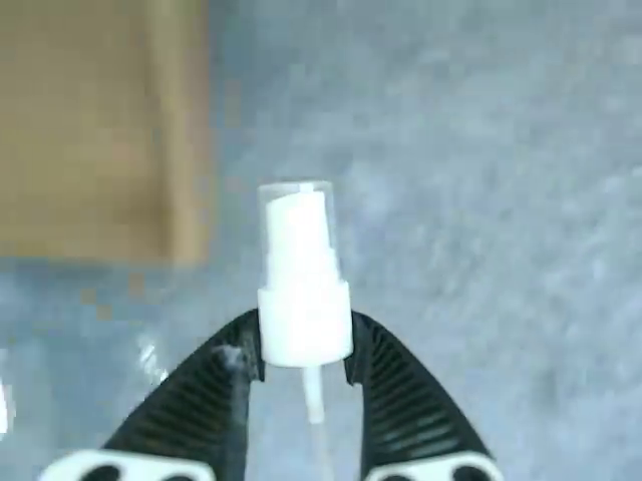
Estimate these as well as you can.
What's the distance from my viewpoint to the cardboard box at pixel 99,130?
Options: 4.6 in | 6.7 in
6.7 in

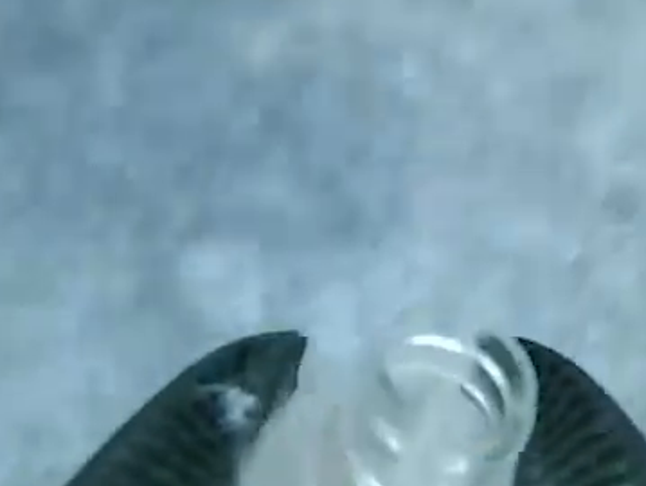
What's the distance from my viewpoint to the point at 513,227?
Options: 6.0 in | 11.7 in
6.0 in

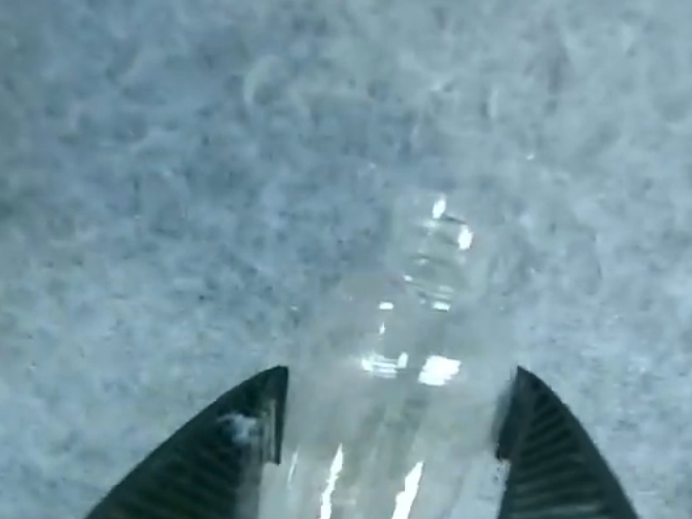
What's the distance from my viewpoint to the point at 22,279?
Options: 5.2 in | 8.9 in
5.2 in

